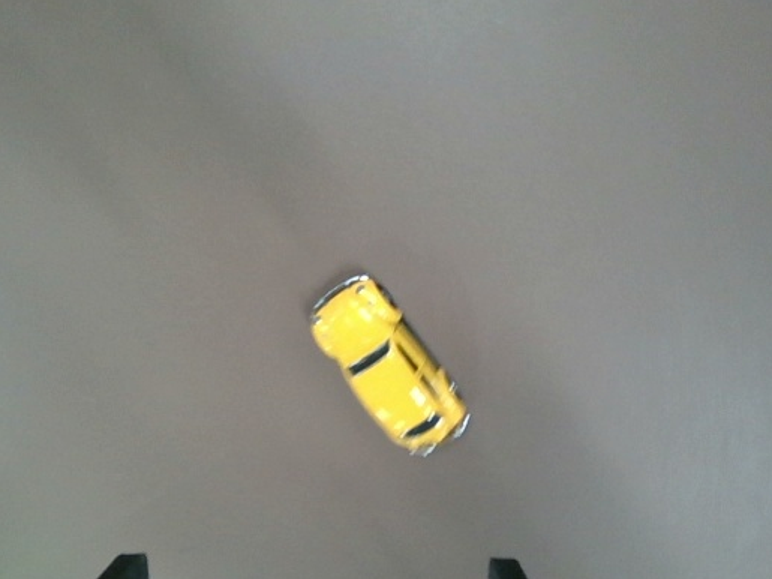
The true width of the yellow beetle car at x=360, y=327 is 1.9in.
Measured from the camera, the yellow beetle car at x=360, y=327 is 12.3in away.
At its longest, the yellow beetle car at x=360, y=327 measures roughly 4.2in.
